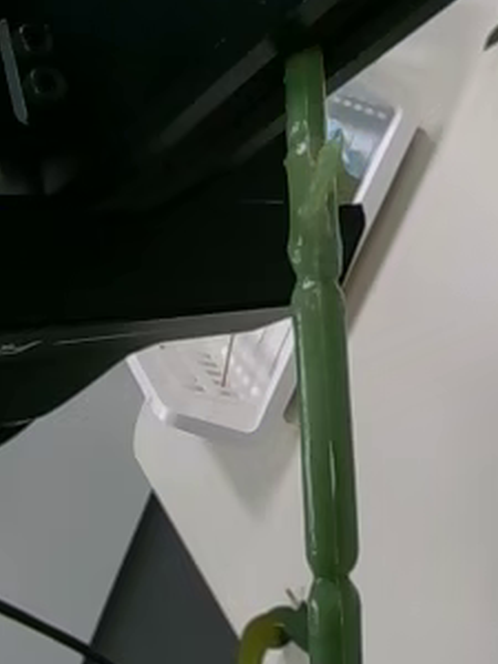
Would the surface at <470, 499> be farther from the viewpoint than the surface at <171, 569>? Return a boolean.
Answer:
false
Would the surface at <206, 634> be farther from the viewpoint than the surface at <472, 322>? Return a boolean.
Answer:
true
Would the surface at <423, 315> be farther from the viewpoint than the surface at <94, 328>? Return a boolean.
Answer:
true
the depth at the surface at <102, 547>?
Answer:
2.884 meters
